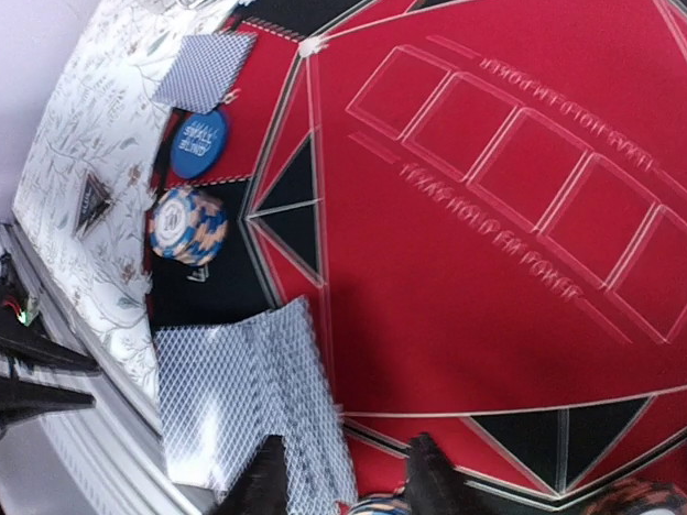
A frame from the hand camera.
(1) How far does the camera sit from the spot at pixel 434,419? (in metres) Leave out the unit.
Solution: 0.146
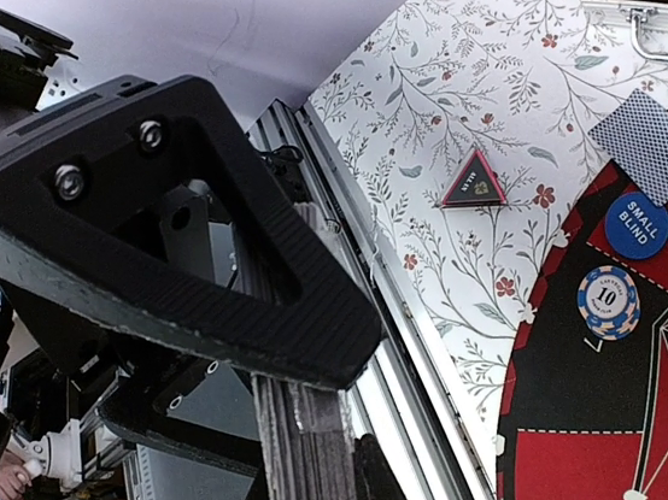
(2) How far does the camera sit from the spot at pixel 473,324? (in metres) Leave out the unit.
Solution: 0.300
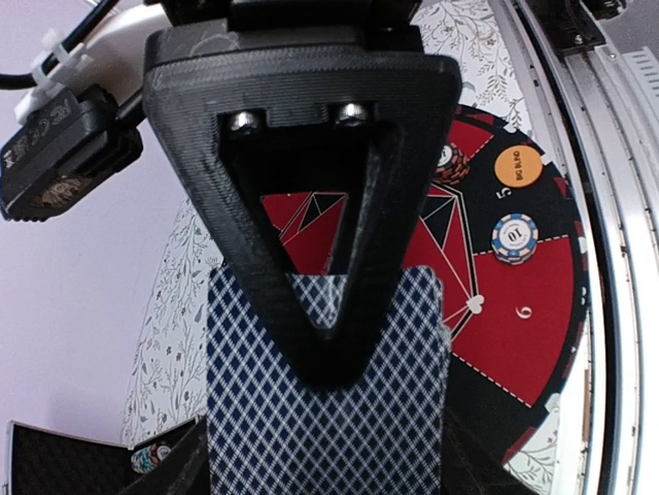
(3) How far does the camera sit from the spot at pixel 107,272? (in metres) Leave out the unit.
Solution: 0.601
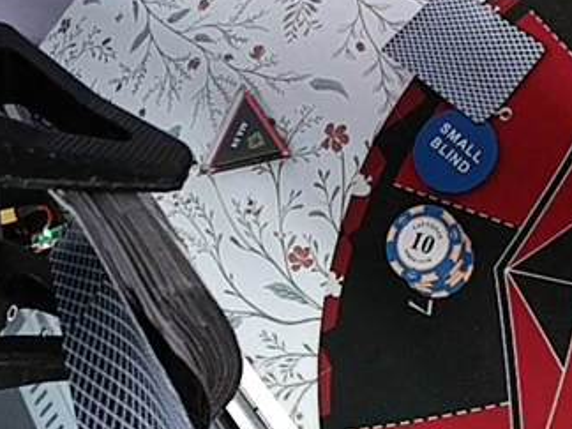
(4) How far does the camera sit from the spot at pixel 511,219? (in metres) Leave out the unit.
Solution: 0.303
